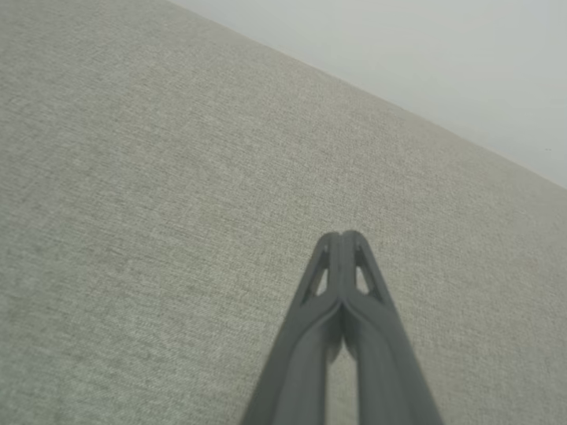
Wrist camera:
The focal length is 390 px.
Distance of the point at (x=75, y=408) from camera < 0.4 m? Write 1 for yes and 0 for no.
1
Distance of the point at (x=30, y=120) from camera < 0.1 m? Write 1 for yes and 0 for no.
0
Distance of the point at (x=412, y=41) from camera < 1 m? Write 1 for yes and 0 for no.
1
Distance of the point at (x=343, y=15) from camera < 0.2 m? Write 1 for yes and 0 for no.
0
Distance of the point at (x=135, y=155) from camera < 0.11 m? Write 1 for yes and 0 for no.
0
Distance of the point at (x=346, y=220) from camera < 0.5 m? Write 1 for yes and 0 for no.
1
